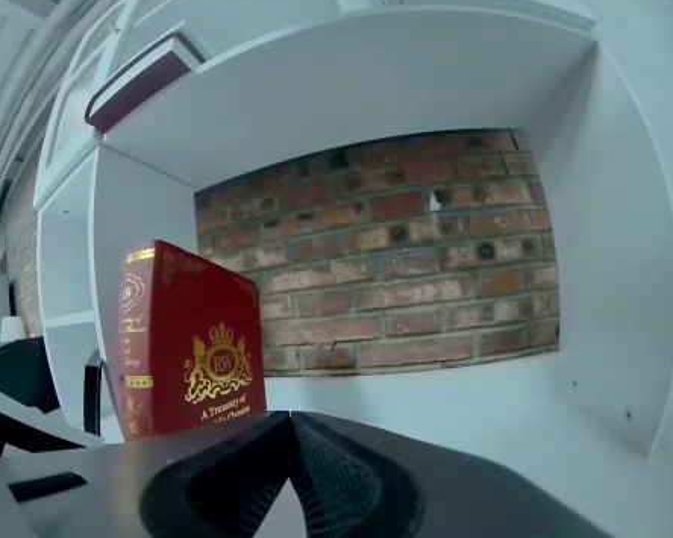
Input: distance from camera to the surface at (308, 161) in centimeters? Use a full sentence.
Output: From where the picture was taken, the surface at (308, 161) is about 49.5 cm away.
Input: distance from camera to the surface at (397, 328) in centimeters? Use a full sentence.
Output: From where the picture was taken, the surface at (397, 328) is about 45.4 cm away.
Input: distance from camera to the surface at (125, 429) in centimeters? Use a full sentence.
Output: From where the picture was taken, the surface at (125, 429) is about 10.1 cm away.
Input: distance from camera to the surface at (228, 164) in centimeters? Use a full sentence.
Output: From where the picture was taken, the surface at (228, 164) is about 39.4 cm away.
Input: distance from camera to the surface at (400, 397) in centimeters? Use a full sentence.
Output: From where the picture was taken, the surface at (400, 397) is about 36.9 cm away.
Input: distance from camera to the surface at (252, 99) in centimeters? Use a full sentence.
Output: From where the picture was taken, the surface at (252, 99) is about 26.2 cm away.
